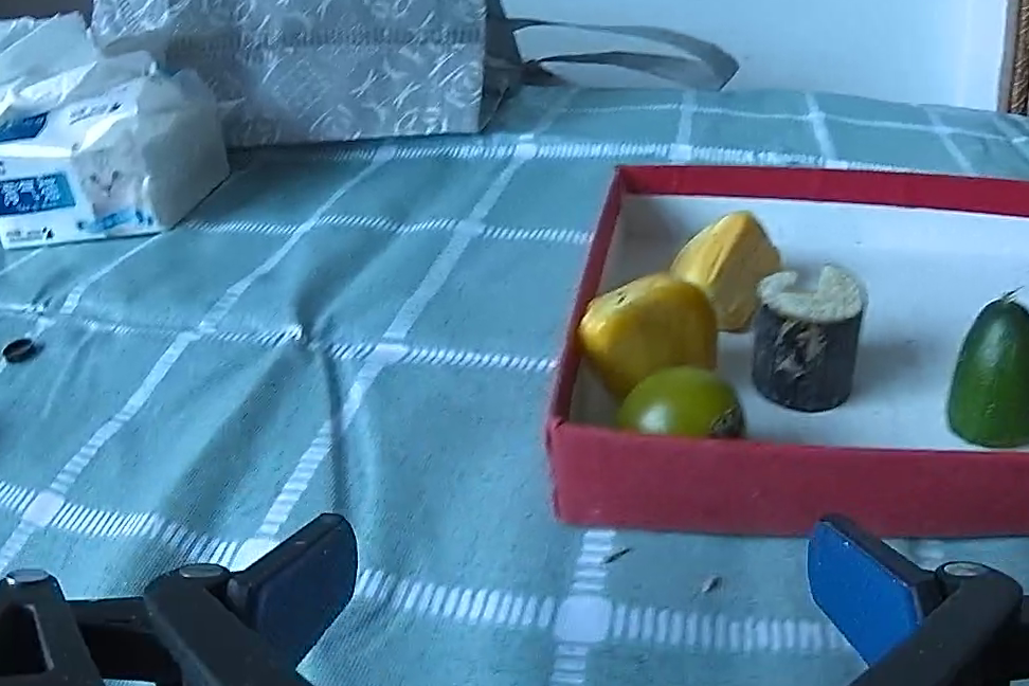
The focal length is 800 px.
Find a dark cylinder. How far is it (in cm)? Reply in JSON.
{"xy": [809, 338], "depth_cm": 22.7}
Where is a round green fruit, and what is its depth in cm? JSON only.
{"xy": [682, 405], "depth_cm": 19.7}
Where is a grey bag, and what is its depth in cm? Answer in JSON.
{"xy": [320, 43], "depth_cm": 46.5}
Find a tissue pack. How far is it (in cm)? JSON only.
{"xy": [84, 159], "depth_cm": 35.5}
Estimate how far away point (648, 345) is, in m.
0.227
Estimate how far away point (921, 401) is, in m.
0.243
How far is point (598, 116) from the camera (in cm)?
51.3
